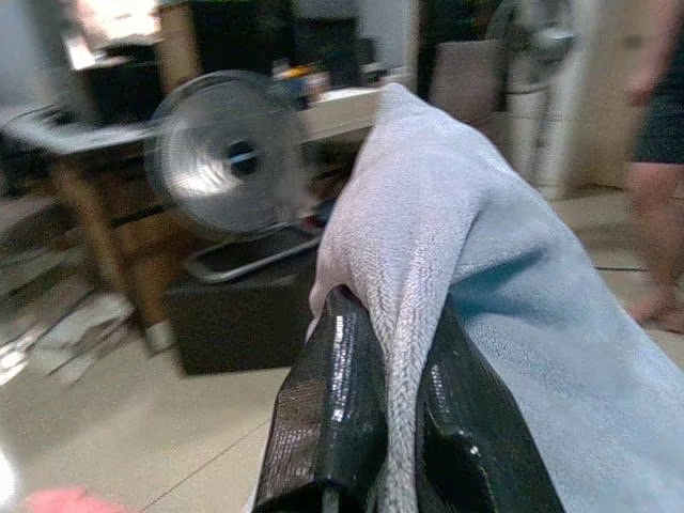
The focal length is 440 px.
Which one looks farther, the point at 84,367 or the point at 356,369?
the point at 84,367

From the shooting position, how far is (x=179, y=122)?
1.037 m

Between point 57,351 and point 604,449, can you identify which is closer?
point 604,449

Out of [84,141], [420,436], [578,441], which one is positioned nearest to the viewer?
[420,436]

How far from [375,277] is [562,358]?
5.9cm

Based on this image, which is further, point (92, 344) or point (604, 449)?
point (92, 344)

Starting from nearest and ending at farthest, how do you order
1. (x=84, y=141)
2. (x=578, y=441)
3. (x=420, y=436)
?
(x=420, y=436), (x=578, y=441), (x=84, y=141)

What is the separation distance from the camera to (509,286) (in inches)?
4.19

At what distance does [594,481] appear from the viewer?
0.093 m

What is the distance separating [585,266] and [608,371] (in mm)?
27

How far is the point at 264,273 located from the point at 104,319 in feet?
1.844

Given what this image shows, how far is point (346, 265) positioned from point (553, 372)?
0.061 meters

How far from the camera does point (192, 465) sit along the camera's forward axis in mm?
983

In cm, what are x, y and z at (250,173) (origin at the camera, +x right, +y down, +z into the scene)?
(-23.4, -20.6, 108.6)

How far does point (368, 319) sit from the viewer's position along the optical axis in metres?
0.072

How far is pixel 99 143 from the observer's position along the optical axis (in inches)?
41.24

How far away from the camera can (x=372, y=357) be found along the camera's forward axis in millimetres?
65

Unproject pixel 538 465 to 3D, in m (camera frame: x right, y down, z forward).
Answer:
(0.025, 0.027, 0.056)

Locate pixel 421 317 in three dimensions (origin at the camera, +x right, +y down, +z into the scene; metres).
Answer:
(0.012, 0.010, 0.070)

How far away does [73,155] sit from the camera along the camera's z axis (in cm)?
101.6

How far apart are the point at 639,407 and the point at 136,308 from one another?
1324 mm

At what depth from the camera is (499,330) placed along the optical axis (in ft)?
0.357

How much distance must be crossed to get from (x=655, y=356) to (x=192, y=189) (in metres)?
1.069
